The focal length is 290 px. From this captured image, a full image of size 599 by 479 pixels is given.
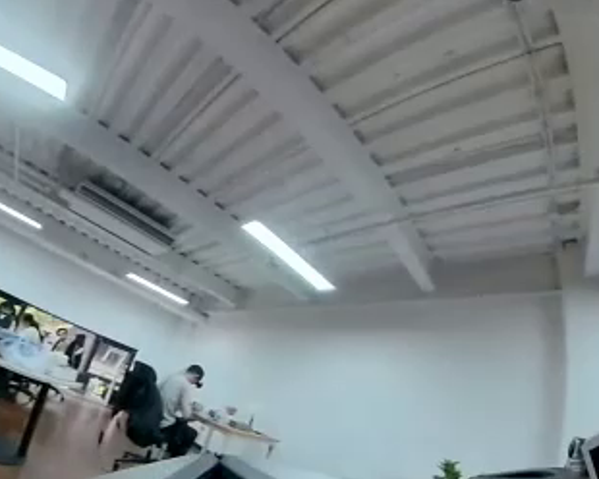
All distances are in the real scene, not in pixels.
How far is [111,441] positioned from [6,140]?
156.99 inches

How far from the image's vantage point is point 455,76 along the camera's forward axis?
1648mm

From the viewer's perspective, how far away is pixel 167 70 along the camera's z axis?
1880 mm

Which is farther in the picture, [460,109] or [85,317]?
[85,317]

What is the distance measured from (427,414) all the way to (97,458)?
318.9cm

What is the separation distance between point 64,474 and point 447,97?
11.996 ft

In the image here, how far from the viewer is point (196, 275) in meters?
4.553

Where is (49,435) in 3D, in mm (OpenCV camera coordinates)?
(-2322, 1816, 1692)

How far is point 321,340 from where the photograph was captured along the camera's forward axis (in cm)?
364.6

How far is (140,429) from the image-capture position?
183.2cm

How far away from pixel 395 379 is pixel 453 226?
157.8cm

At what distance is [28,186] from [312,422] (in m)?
4.615

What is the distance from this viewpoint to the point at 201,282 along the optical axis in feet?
15.143

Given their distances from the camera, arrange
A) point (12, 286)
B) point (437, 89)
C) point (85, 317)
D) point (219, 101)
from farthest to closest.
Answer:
point (85, 317) → point (12, 286) → point (219, 101) → point (437, 89)

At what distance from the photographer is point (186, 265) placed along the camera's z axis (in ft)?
14.620

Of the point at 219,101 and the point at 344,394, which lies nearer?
the point at 219,101

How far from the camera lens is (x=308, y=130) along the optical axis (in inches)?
73.27

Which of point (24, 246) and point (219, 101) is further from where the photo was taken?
point (24, 246)

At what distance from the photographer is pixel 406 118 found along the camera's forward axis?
6.450ft

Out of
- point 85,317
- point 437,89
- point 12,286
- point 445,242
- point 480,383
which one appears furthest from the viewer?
point 85,317

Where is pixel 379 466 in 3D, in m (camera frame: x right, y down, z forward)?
(0.916, 2.130, 2.377)

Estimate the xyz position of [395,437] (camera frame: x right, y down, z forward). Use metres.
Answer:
(1.036, 1.845, 2.483)

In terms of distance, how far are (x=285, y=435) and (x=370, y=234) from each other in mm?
2561
